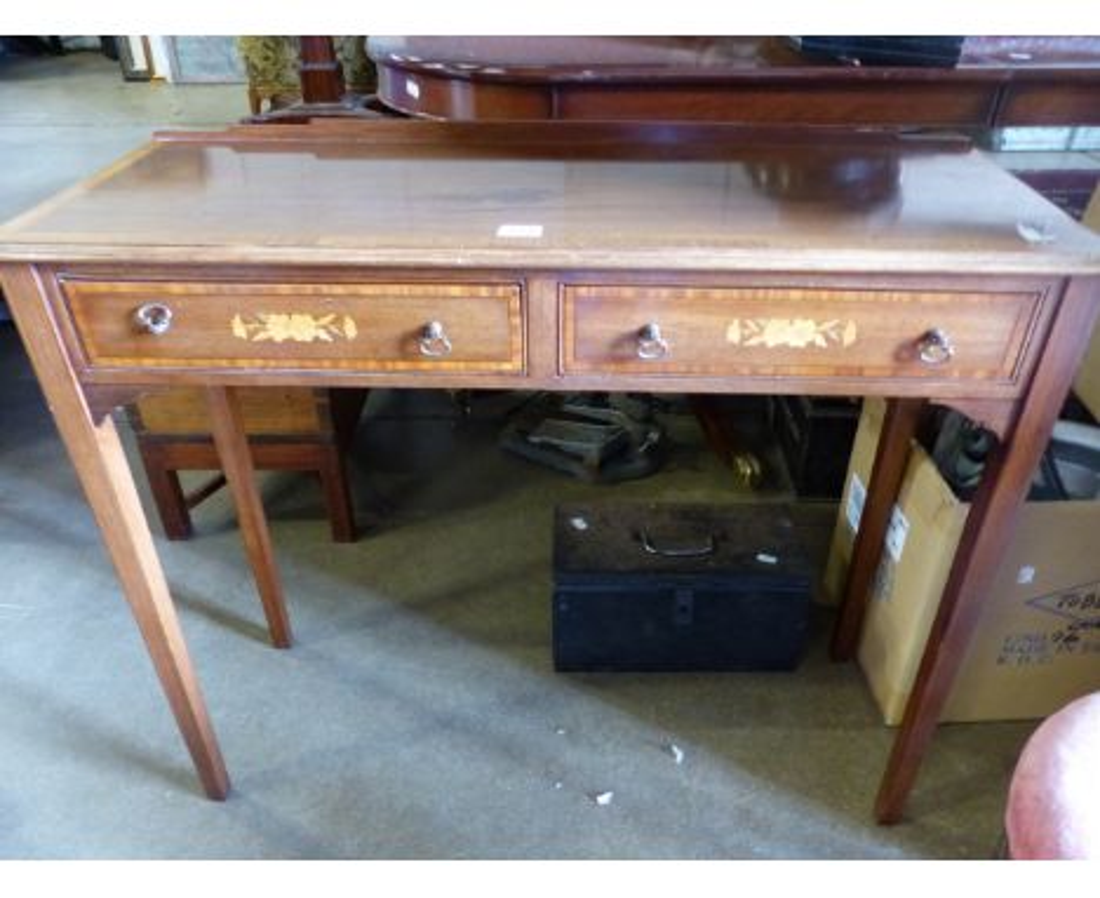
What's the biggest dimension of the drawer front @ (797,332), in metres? 0.481
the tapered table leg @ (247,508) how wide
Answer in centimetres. 3.4
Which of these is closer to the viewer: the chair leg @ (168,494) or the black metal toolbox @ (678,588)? black metal toolbox
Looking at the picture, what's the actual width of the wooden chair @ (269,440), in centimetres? 35.1
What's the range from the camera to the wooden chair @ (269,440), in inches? 75.0
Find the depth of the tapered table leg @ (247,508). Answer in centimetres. 162.0
